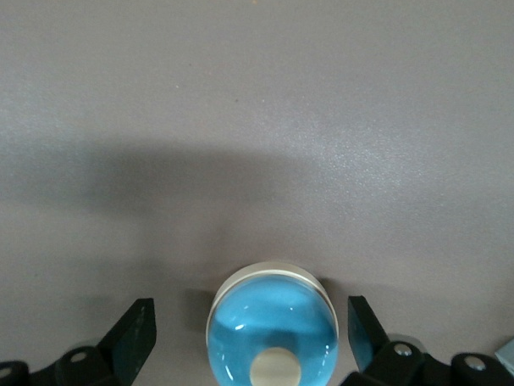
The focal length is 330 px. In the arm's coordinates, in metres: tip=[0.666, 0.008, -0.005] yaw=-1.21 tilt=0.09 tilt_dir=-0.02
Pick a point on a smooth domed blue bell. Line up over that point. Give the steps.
Smooth domed blue bell: pixel (273, 333)
Spot straight below the gripper: (251, 303)
Offset right in the image ≈ 0.010 m
Offset up in the image ≈ 0.001 m
Image right, in the arm's axes = (cos(yaw), sin(yaw)) = (cos(-1.21), sin(-1.21)) = (0.353, -0.936)
Image up, in the arm's axes = (-sin(yaw), cos(yaw)) = (0.936, 0.353)
Move = offset right * image right + offset up * image up = 0.010 * (0.353, -0.936) + 0.001 * (0.936, 0.353) = (0.004, -0.009) m
New position = tip + move = (0.666, 0.008) + (0.004, -0.009) = (0.670, -0.001) m
Length of the move = sqrt(0.004^2 + (-0.009)^2) = 0.010 m
Lined up to begin with (within 0.02 m)? 0.010 < 0.02, so yes
